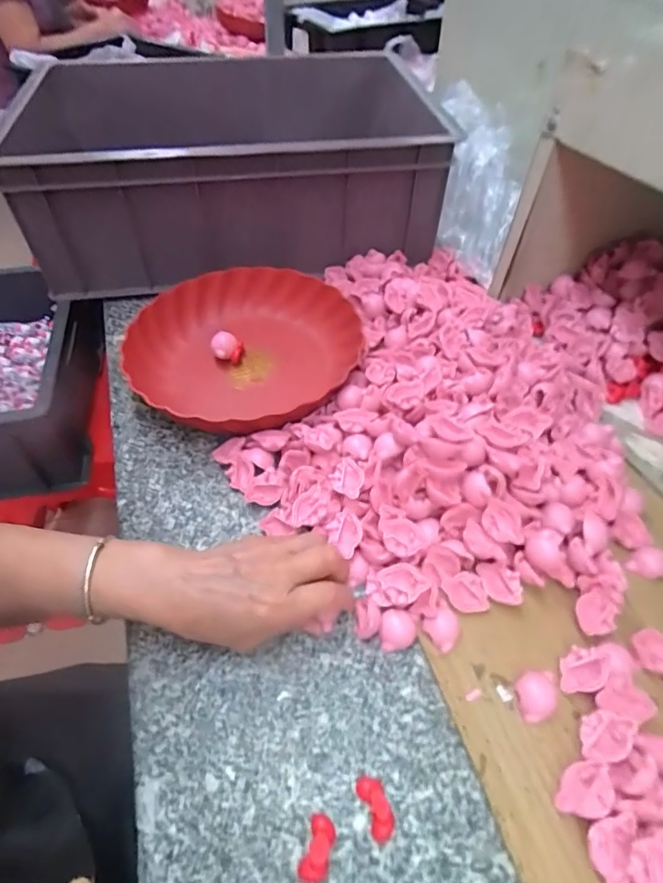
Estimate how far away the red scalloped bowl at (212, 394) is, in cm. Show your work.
Endpoints: (121, 350), (362, 350)
Physical size: about 26.0 cm
Size in the image = 362 - 121 = 241 px
Focal length: about 500 px
Depth = focal length * physical size / size in the image = 500 * 26.0 / 241 = 53.9 cm
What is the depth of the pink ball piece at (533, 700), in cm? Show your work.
Endpoints: (535, 671), (535, 723)
Physical size: about 3.6 cm
Size in the image = 723 - 671 = 52 px
Depth = focal length * physical size / size in the image = 500 * 3.6 / 52 = 34.6 cm
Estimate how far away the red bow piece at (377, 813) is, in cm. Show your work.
Endpoints: (362, 775), (387, 842)
Physical size: about 4.4 cm
Size in the image = sqrt((387 - 362)^2 + (842 - 775)^2) = 72 px
Depth = focal length * physical size / size in the image = 500 * 4.4 / 72 = 30.6 cm
